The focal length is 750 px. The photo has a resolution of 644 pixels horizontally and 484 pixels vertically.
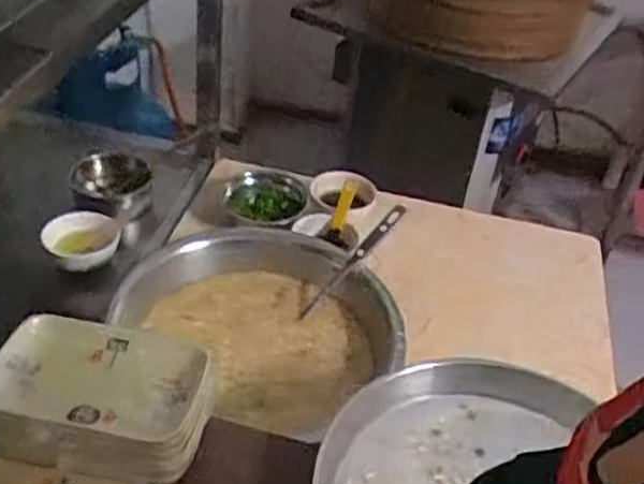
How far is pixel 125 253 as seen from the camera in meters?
1.223

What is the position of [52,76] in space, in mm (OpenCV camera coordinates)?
(-501, -307, 1384)

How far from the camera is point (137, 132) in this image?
1.382m

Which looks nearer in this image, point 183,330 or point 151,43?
point 183,330

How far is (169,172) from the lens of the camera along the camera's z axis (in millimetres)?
1340

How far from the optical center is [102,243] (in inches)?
43.87

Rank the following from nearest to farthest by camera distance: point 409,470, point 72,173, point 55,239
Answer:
1. point 409,470
2. point 55,239
3. point 72,173

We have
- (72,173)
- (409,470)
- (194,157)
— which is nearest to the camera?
(409,470)

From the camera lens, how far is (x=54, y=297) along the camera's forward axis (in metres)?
1.067

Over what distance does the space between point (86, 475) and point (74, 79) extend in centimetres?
92.4

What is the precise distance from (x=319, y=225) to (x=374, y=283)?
0.753 ft

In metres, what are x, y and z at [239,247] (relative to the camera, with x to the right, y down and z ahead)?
(-0.119, 0.008, 1.085)

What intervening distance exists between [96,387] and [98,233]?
478 mm

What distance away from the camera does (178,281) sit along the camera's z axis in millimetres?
1059

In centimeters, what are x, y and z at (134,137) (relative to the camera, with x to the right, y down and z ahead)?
(-34.5, -19.2, 137.4)

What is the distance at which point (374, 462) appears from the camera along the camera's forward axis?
0.739 meters

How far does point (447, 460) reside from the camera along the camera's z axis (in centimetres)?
76.1

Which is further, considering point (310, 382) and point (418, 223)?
point (418, 223)

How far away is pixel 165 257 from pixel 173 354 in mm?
362

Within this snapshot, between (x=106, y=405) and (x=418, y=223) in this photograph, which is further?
(x=418, y=223)

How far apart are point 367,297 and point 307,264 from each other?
14.1 cm

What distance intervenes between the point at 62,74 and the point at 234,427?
0.908 m

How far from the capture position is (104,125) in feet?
4.713
